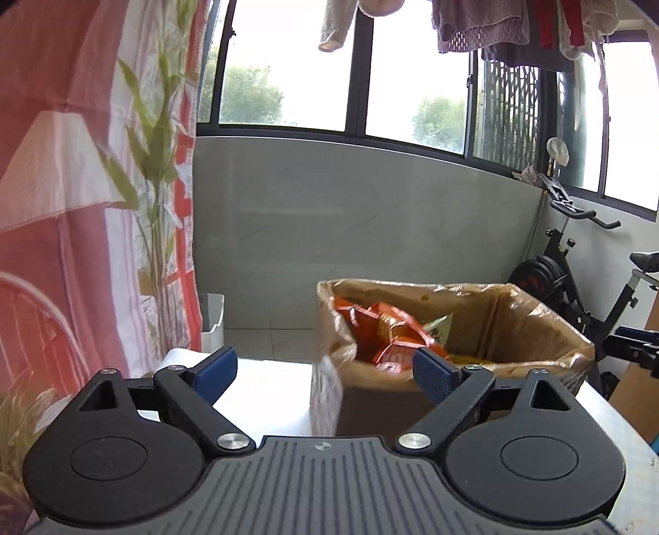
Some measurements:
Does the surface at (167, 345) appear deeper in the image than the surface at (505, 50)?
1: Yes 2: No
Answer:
2
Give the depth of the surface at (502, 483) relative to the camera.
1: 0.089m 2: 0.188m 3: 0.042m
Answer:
3
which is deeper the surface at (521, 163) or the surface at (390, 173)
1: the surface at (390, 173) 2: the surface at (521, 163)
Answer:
2
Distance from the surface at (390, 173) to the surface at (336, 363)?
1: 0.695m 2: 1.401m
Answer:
2
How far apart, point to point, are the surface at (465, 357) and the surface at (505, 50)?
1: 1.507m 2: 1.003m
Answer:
1
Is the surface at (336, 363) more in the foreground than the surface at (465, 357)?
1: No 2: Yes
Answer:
2
